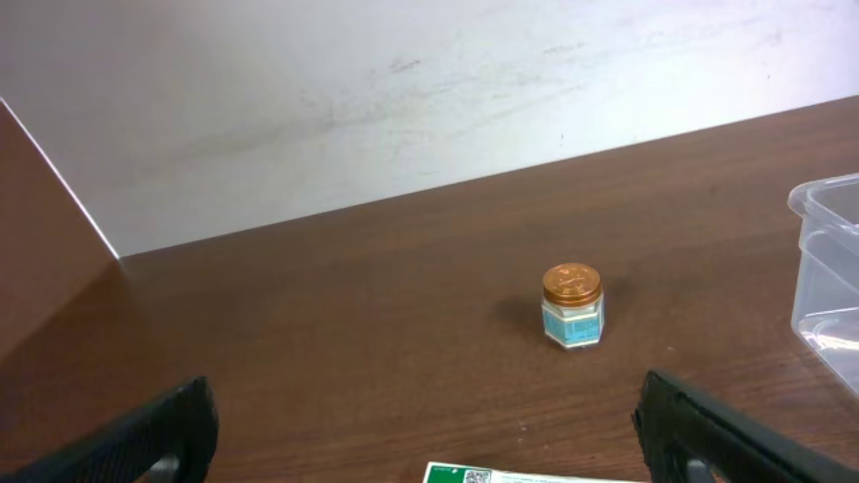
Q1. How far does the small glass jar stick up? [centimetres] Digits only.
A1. 5.3

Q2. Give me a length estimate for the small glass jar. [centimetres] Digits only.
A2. 6.1

